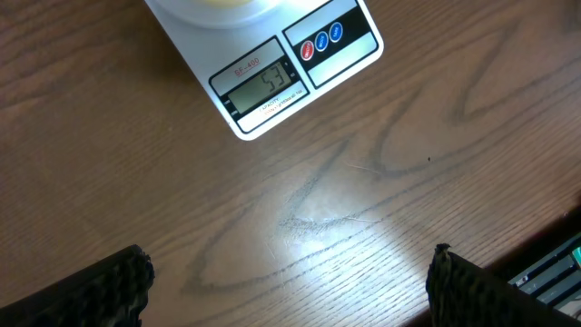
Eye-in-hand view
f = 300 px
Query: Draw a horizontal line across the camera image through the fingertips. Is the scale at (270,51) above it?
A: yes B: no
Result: A
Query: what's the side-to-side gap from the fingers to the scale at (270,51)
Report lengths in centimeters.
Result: left 1.8 cm
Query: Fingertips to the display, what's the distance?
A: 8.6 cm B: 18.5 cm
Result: B
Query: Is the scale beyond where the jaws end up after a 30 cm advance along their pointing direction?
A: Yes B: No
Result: B
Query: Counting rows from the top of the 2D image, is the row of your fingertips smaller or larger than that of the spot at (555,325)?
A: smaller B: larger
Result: A
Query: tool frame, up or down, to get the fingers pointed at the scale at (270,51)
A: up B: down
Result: A
